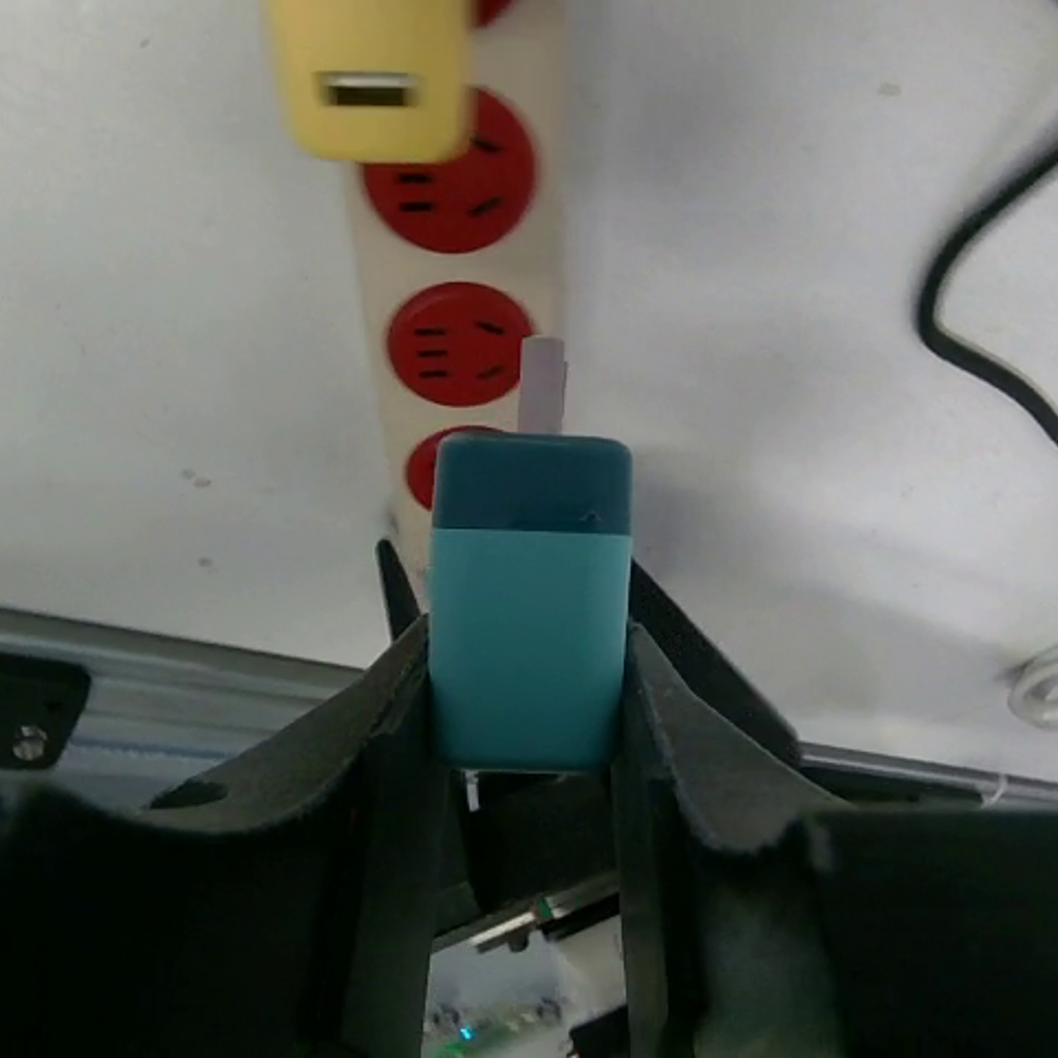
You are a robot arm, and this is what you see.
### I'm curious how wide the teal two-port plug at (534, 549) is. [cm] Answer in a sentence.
The true width of the teal two-port plug at (534, 549) is 2.6 cm.

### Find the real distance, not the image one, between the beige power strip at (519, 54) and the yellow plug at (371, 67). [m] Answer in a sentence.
Going straight from the beige power strip at (519, 54) to the yellow plug at (371, 67) covers 0.057 m.

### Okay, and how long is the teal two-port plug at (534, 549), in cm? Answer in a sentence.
Measured end to end, the teal two-port plug at (534, 549) is approximately 4.4 cm.

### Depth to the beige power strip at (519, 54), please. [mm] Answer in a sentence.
From the viewpoint of this photo, the beige power strip at (519, 54) is 164 mm away.

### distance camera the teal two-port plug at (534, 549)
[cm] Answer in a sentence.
The depth of the teal two-port plug at (534, 549) is 11.3 cm.

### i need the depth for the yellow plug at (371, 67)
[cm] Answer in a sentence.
The distance between the lens and the yellow plug at (371, 67) is 11.7 cm.

